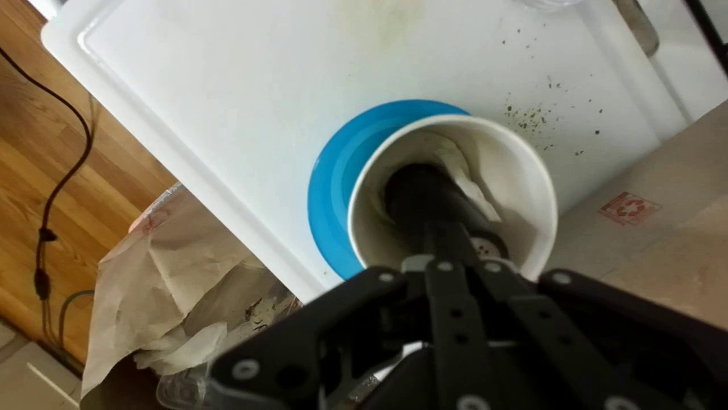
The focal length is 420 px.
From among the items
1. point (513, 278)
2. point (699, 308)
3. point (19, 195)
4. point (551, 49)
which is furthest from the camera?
point (19, 195)

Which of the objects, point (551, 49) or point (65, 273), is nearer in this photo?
point (551, 49)

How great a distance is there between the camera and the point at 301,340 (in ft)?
0.31

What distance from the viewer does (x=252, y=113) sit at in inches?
10.64

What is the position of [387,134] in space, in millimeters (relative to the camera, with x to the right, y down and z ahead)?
(12, -43, 248)

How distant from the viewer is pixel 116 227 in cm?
130.2

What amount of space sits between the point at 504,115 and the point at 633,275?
121 millimetres

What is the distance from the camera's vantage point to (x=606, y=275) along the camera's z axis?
0.743 feet

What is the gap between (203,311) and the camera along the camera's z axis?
0.48 meters

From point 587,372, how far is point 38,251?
1642 mm

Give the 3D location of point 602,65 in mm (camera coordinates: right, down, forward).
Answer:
(152, -91, 270)

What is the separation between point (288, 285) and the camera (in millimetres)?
306

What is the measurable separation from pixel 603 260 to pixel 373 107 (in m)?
0.16

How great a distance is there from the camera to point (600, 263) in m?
0.23

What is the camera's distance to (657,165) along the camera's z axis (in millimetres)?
271

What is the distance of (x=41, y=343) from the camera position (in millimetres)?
1402

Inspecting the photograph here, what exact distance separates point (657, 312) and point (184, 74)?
269 mm

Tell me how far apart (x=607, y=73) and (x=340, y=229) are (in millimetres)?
201

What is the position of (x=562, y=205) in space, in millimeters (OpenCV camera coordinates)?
(138, -1, 295)

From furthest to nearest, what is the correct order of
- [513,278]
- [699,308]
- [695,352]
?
[699,308]
[513,278]
[695,352]

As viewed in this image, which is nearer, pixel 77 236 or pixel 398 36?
pixel 398 36
